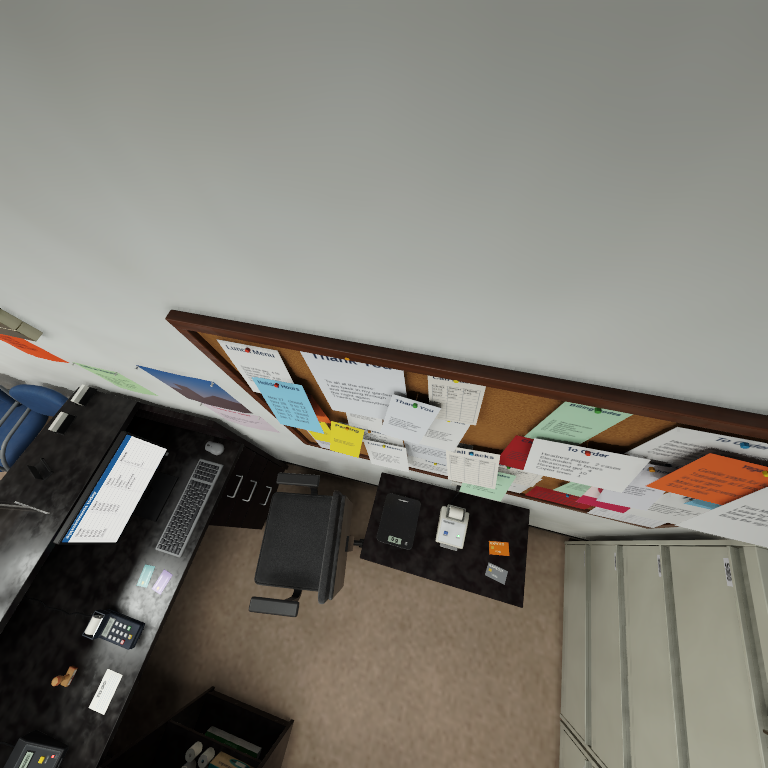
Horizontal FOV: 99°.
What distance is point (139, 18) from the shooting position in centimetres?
23.6

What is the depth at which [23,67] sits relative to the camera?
289 mm

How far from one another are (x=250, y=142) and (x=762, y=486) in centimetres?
90.2

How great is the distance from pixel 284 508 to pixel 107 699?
3.117 ft

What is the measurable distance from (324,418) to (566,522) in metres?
1.419

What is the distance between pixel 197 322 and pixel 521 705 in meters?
2.413

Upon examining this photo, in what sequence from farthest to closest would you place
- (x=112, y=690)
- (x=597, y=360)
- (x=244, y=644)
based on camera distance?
(x=244, y=644), (x=112, y=690), (x=597, y=360)

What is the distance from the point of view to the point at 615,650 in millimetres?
1382

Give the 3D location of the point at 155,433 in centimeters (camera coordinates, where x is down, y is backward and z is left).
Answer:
(27.5, -181.0, 127.0)

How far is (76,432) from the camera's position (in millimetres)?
1525

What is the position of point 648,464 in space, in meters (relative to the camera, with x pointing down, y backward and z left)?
(0.156, -0.632, -0.513)

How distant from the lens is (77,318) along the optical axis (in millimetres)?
826

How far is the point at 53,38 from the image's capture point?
262 mm

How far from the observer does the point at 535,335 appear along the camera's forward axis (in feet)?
1.423

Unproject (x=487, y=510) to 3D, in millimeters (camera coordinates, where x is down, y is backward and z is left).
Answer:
(595, -1532, -487)

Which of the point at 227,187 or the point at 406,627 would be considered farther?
the point at 406,627

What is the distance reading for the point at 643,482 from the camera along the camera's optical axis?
0.679m

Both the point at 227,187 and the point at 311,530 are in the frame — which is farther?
the point at 311,530

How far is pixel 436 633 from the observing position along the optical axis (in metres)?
1.908

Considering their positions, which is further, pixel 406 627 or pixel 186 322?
pixel 406 627

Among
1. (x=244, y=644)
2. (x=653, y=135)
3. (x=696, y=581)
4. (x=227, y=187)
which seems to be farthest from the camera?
(x=244, y=644)

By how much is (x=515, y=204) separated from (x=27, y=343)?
1680 mm

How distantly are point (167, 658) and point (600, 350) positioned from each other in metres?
2.792
